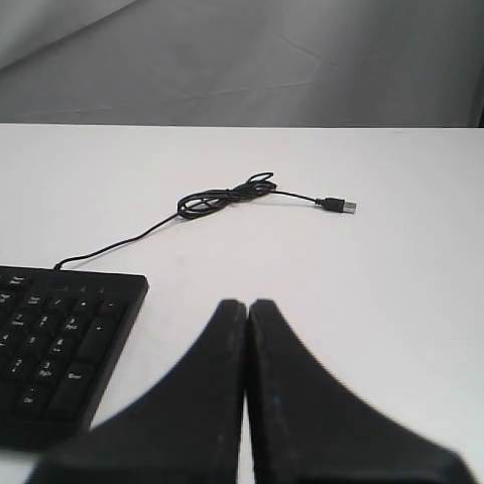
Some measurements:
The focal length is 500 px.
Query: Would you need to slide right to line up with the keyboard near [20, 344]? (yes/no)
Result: No
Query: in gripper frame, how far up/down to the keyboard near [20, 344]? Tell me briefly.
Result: Move the gripper 3.9 in down.
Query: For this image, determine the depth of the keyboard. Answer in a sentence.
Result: The range from the camera to the keyboard is 11.8 in.
